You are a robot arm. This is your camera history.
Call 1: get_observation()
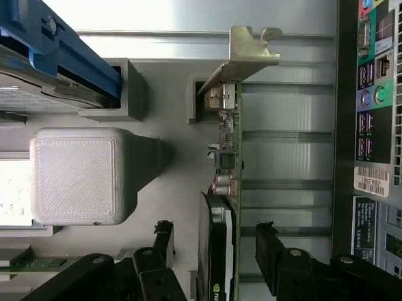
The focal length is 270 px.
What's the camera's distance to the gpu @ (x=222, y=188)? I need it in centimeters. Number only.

14.9

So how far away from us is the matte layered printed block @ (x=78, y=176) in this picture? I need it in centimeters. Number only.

7.5

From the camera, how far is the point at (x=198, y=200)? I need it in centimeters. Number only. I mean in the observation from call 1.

21.8

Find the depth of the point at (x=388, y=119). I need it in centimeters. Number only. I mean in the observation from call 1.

17.1

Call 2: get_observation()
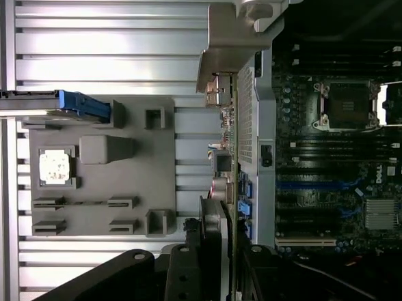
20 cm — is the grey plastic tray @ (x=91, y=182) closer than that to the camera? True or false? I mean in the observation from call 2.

false

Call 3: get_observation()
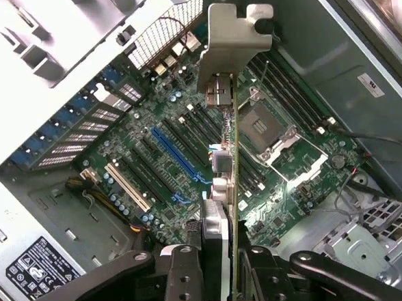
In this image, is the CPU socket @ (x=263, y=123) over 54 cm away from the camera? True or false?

false

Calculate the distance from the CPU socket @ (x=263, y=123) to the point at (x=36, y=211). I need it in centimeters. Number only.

29.6

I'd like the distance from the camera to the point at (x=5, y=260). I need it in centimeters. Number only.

24.3

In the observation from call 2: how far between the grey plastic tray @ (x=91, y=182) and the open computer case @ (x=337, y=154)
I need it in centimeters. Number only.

36.6

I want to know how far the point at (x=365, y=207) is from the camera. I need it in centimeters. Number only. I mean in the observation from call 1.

20.7

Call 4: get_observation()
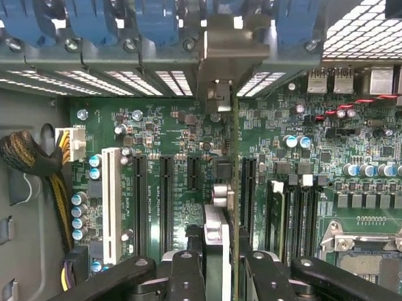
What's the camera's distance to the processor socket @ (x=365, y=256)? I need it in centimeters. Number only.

20.4

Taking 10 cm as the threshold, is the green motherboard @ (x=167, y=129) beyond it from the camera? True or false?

true

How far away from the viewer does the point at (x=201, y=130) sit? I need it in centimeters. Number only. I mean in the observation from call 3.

38.4

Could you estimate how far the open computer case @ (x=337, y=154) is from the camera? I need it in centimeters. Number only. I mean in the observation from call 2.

39.0

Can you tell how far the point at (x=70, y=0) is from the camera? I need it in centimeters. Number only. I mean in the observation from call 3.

39.3

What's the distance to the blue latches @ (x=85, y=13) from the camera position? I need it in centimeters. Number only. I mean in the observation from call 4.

7.7

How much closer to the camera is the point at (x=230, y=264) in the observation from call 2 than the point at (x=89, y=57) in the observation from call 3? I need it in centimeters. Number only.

11.0

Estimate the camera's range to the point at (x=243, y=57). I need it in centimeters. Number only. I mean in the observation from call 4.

8.9

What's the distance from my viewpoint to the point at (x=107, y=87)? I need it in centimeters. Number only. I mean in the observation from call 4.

15.3

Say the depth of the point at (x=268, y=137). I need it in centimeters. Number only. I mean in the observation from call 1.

22.3

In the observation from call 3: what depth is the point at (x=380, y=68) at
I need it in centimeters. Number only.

24.1

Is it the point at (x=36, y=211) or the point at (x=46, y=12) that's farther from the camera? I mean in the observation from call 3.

point at (x=46, y=12)

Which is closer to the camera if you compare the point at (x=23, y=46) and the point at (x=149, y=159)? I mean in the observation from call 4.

point at (x=23, y=46)

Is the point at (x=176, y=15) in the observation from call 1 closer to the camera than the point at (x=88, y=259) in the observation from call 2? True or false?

true

